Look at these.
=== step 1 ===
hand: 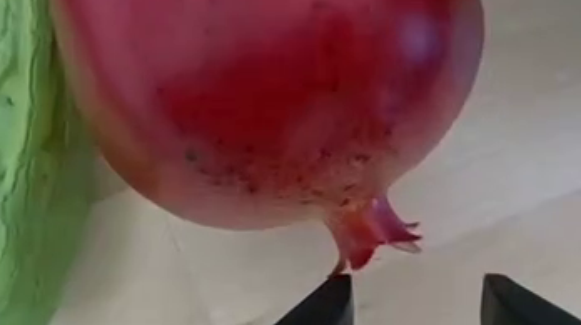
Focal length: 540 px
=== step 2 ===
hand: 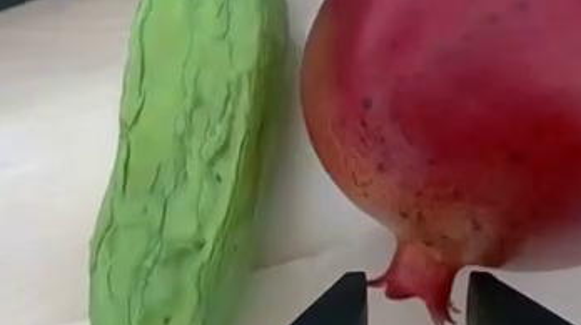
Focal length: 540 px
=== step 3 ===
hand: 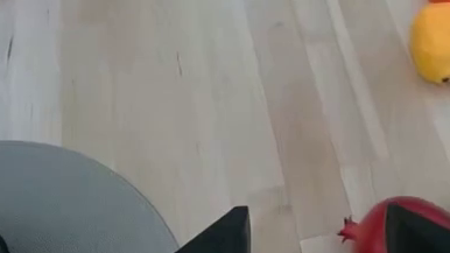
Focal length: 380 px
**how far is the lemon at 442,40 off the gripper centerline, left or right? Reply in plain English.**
In the left-right direction, the lemon at 442,40 is displaced from the claw by 12.5 centimeters right.

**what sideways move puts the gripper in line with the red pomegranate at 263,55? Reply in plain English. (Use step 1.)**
The lateral shift required before the jaws line up with the red pomegranate at 263,55 is 2.6 centimeters left.

